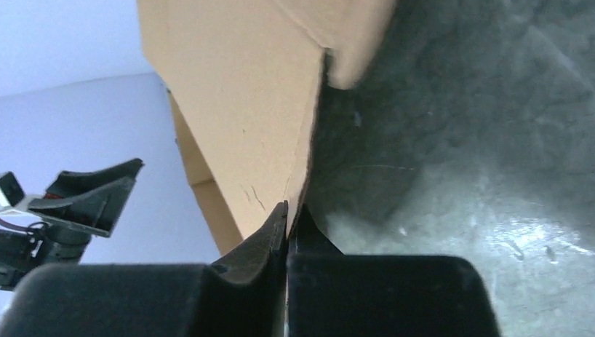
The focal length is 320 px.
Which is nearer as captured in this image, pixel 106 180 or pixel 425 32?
pixel 425 32

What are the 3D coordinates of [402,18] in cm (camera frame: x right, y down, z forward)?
(4.4, -6.3, 13.1)

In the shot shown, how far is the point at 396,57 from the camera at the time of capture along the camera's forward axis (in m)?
0.140

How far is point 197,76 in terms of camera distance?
278mm

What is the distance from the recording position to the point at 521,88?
0.326ft

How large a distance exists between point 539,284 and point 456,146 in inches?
2.33

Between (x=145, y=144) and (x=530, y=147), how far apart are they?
983 mm

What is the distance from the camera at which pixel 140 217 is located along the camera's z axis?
89.2cm

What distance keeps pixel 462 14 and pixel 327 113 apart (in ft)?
0.346

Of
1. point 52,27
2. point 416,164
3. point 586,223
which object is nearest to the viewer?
point 586,223

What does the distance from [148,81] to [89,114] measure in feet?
0.621

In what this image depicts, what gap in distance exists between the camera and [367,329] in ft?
0.095

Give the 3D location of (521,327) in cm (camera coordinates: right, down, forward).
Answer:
(9.2, 6.5, 12.6)

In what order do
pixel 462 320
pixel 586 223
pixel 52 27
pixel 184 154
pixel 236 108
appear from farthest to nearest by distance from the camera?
1. pixel 52 27
2. pixel 184 154
3. pixel 236 108
4. pixel 586 223
5. pixel 462 320

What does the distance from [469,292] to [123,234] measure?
986 mm

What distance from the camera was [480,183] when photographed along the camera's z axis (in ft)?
0.403

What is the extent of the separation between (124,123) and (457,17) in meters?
0.990

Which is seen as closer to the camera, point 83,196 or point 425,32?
point 425,32

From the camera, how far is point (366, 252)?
8.44 inches

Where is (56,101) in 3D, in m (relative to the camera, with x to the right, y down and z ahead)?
(-0.658, -0.183, 0.870)

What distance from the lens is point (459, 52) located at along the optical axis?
114 mm

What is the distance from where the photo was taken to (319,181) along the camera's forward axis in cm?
24.5
